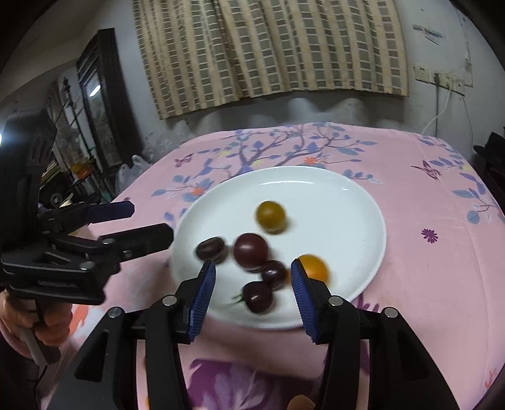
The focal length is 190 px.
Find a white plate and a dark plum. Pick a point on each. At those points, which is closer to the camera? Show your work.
White plate: pixel (357, 202), depth: about 22.6 cm
Dark plum: pixel (251, 252), depth: about 18.0 cm
Compare the depths: 18.0 < 22.6
Answer: dark plum
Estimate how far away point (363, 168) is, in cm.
31.3
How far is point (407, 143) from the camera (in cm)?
35.2
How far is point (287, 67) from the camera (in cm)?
70.8
